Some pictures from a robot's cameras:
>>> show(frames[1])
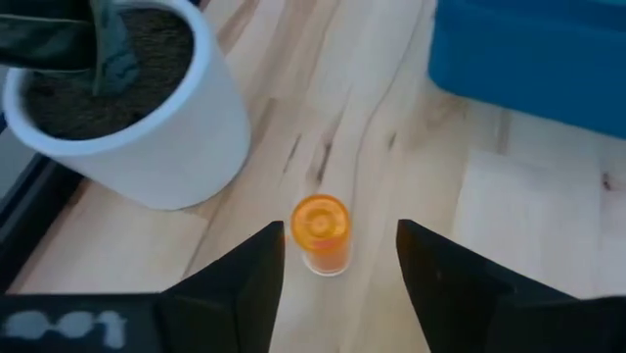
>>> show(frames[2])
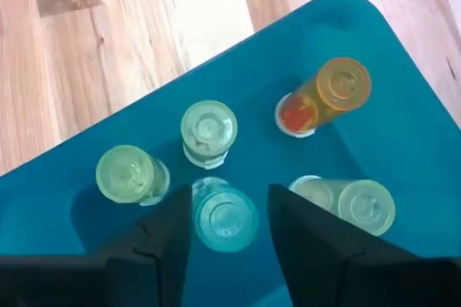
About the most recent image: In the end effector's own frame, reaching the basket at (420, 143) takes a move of 0.09 m right, 0.01 m up and 0.03 m forward.
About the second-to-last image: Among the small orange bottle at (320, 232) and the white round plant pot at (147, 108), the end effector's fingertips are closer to the small orange bottle.
